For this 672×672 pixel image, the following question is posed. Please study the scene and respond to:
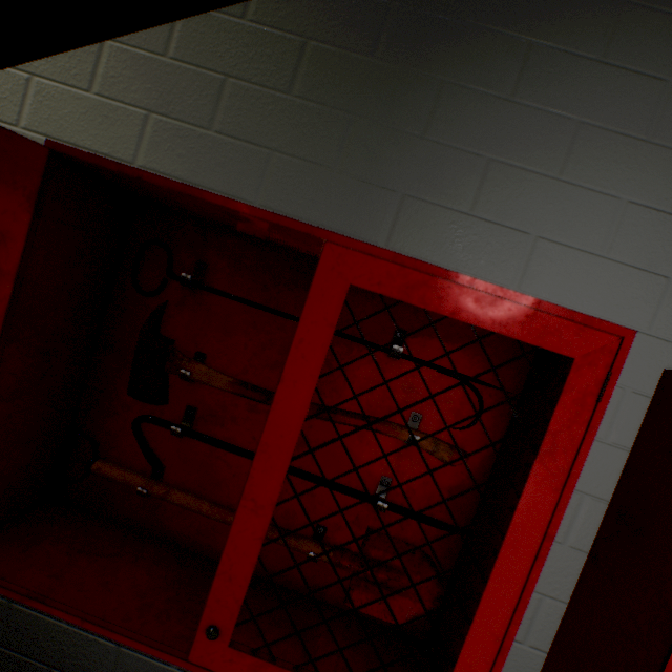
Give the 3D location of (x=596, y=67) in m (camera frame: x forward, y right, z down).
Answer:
(0.93, 0.73, -0.75)

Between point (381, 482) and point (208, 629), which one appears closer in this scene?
point (208, 629)

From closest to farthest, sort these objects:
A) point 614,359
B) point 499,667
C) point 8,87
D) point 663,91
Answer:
1. point 614,359
2. point 499,667
3. point 663,91
4. point 8,87

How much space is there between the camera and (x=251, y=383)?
39.5 inches

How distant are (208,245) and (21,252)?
0.43 m

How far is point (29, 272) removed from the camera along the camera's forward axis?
0.78 m

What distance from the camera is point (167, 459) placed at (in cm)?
106

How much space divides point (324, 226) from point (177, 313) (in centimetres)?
52

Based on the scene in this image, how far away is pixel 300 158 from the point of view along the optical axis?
1002mm

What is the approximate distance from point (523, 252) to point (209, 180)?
96cm

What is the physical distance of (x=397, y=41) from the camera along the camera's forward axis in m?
0.97

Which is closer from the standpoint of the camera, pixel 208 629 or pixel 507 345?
pixel 208 629

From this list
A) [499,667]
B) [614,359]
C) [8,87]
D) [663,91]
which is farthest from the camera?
[8,87]

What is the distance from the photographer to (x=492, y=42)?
0.95 metres

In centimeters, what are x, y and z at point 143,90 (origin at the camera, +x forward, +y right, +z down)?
(103, -59, -75)

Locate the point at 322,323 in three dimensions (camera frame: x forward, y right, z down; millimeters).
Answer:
(714, -28, -26)

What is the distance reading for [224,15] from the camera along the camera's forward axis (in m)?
1.00

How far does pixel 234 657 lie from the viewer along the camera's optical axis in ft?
2.50

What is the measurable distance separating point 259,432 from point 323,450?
0.68 ft

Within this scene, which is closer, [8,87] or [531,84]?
[531,84]

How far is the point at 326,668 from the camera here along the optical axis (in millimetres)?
855

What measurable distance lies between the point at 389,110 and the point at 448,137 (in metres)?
0.19

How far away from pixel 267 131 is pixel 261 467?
3.08 feet
